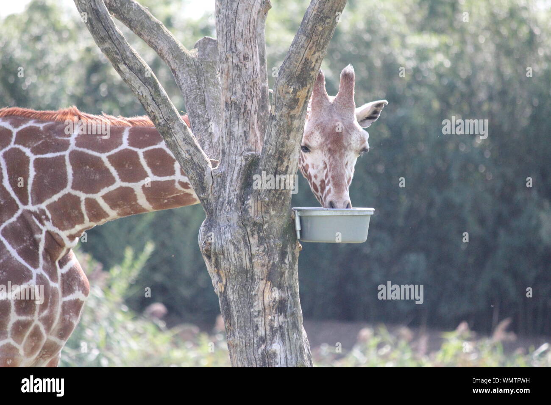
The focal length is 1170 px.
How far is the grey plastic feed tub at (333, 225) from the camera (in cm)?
512.5
